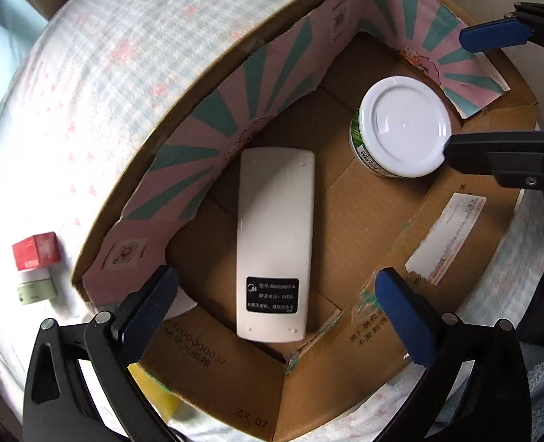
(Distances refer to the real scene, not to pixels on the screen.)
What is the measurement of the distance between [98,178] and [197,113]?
17.5 centimetres

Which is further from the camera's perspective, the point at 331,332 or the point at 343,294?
the point at 343,294

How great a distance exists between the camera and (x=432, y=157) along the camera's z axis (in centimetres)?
12.3

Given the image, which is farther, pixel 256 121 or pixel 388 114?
pixel 256 121

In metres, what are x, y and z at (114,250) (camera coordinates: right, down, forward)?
(-0.100, 0.021, 0.124)

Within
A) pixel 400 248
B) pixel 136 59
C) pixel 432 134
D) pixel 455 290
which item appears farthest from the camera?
pixel 136 59

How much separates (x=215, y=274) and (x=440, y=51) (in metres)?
0.269

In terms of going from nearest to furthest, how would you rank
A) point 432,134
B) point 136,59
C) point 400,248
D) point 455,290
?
point 455,290 → point 432,134 → point 400,248 → point 136,59

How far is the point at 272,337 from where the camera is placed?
173 millimetres

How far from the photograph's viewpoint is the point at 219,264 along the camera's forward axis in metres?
0.190

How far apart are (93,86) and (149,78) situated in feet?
0.307

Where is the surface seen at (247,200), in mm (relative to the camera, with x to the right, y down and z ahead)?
(-18, -15, 174)

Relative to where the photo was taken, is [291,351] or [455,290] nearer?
[455,290]

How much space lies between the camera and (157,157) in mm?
102

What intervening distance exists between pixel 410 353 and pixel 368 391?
4.8 cm

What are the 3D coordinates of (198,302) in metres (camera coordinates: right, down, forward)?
(-0.064, 0.073, 0.192)

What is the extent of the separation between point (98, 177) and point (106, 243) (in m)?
0.134

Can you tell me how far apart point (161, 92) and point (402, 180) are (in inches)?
9.29

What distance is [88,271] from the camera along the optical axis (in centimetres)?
11.1

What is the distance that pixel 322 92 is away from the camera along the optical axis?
17.3cm

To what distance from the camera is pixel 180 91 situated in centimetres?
18.3

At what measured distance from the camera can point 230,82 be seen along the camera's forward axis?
101 millimetres

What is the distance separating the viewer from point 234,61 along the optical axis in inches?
3.61
